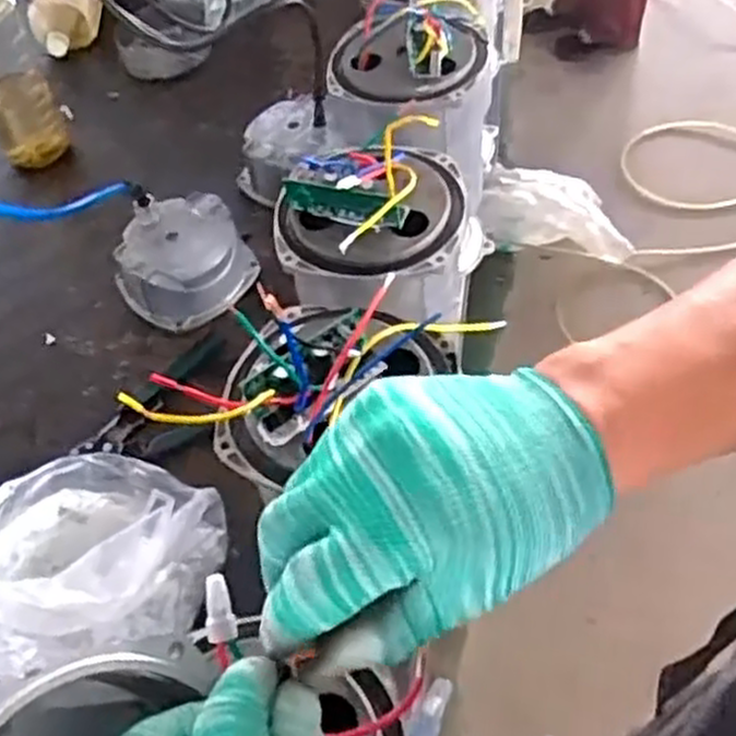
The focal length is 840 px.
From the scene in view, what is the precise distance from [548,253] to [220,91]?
1.04 m

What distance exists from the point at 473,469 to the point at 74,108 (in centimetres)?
100.7

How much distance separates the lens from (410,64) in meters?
0.68

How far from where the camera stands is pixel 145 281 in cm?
80.1

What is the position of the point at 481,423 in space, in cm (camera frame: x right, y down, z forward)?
(4.1, 1.9, 31.6)

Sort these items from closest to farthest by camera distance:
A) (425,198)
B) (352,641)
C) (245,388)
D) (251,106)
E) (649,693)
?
(352,641) < (245,388) < (425,198) < (251,106) < (649,693)

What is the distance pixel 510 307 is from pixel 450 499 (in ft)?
5.47

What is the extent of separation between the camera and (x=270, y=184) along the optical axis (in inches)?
35.92

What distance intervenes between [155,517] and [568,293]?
1542 millimetres

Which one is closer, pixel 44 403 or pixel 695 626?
pixel 44 403

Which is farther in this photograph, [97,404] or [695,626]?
[695,626]

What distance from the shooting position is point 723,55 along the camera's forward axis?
2.40 m

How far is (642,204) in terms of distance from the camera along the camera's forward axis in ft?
6.58

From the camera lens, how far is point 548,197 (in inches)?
71.14

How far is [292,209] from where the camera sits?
58.1 cm

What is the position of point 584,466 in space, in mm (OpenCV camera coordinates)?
(79, 35, 322)

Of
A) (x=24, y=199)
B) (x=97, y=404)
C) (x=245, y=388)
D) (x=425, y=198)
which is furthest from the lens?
(x=24, y=199)

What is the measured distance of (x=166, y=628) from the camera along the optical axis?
59.4 cm

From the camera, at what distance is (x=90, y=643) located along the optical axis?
1.881 ft

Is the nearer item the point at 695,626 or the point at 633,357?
the point at 633,357

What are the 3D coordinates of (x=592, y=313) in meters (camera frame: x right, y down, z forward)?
(0.495, -0.125, 1.913)

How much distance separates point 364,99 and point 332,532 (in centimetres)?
47.3

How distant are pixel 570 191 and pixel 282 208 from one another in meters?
1.36
